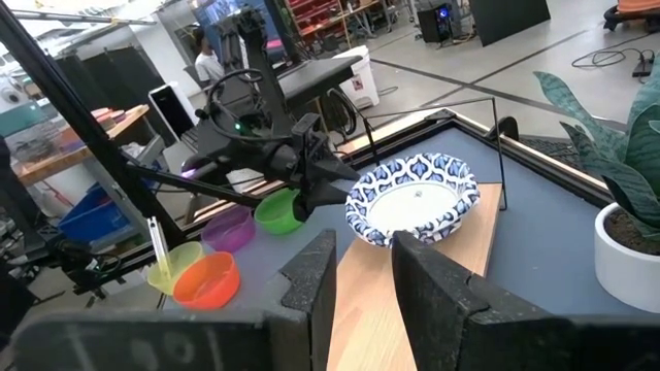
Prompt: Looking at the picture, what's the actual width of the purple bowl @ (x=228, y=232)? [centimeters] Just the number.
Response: 11.6

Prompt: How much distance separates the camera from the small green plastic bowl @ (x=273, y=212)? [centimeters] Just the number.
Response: 77.2

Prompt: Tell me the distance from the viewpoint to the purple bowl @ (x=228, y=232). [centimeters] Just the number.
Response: 76.8

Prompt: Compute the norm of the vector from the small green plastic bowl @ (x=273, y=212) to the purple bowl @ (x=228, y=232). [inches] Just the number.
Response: 4.4

